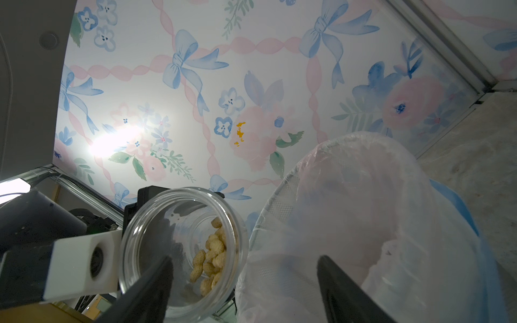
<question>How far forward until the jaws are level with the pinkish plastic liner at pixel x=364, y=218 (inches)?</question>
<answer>Around 7 in</answer>
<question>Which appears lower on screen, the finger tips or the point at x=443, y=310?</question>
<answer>The point at x=443, y=310</answer>
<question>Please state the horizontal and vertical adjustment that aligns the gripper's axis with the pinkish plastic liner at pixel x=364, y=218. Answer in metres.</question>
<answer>0.20 m to the right and 0.13 m down</answer>
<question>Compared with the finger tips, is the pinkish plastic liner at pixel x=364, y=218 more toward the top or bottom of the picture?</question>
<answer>Top</answer>
